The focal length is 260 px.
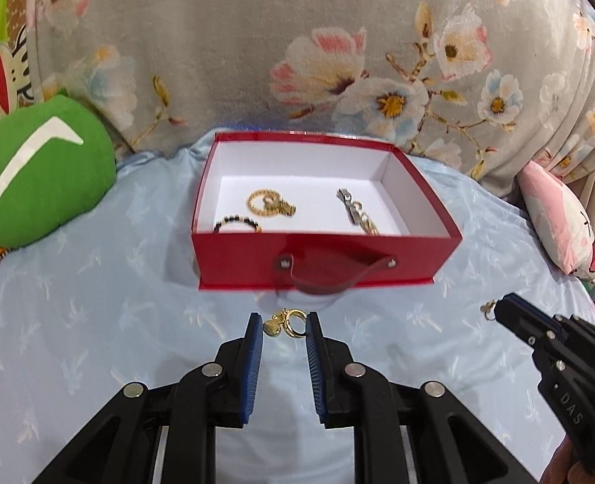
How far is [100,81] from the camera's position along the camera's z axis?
0.331 metres

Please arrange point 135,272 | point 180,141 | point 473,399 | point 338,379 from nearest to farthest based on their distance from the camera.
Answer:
point 338,379 → point 473,399 → point 135,272 → point 180,141

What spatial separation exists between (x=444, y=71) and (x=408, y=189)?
304 mm

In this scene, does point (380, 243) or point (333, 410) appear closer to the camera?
point (333, 410)

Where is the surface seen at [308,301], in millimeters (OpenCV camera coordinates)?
(13, 69, 304)

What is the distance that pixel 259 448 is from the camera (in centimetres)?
17.2

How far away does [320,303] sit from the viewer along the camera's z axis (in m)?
0.303

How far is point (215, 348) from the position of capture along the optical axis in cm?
24.1

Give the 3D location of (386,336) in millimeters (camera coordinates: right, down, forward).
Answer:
(104, 107, 278)

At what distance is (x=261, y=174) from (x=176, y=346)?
1.100 ft

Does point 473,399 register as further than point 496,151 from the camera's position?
No

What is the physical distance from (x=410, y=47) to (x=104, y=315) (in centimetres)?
66.3

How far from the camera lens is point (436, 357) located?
0.259 meters

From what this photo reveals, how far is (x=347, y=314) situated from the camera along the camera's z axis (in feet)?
0.969

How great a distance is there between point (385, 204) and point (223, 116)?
36.6 cm

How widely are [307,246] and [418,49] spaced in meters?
0.464

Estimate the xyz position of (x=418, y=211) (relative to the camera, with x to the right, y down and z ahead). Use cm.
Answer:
(19.6, -5.0, 39.3)

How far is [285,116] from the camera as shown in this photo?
50.6 centimetres

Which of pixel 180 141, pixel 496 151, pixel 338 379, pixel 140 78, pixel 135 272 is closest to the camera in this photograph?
pixel 338 379

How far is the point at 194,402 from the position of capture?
0.059 meters

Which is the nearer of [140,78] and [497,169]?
[140,78]

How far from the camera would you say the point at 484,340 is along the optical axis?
280 millimetres

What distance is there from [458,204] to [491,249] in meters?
0.122
